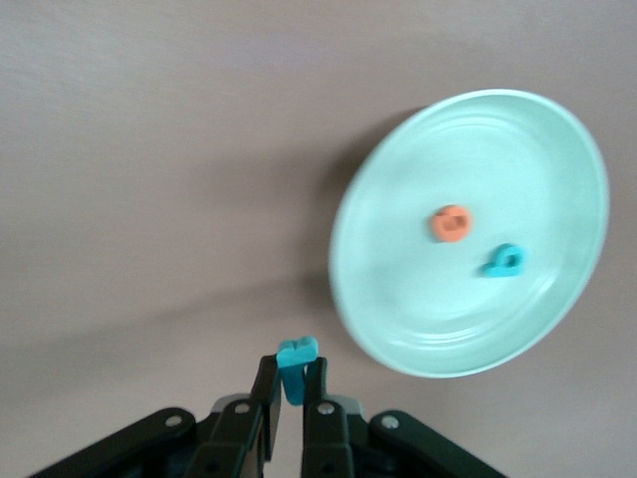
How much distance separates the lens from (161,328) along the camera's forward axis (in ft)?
0.832

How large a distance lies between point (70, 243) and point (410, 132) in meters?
0.211

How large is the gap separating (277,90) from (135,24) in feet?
0.261

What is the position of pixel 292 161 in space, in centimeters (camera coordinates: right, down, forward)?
(-1.8, -4.8, 23.7)

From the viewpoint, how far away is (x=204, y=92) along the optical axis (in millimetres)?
216

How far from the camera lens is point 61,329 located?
9.46 inches

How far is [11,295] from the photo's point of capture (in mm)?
228

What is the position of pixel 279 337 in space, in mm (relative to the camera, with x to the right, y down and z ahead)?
(-30, 68, 273)

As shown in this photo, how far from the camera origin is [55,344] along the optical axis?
9.54 inches

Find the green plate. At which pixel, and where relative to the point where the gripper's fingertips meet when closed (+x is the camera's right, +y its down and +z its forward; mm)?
(418, 300), offset (82, -16, 116)

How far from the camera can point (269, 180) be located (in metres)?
0.238

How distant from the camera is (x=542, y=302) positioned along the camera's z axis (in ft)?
0.959

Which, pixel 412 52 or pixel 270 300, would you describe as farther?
pixel 270 300

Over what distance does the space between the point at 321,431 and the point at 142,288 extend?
0.179 metres

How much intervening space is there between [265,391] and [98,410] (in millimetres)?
200

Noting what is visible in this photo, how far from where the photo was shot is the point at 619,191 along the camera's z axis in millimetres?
294

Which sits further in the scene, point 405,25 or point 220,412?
point 405,25

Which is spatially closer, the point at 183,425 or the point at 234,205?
the point at 183,425
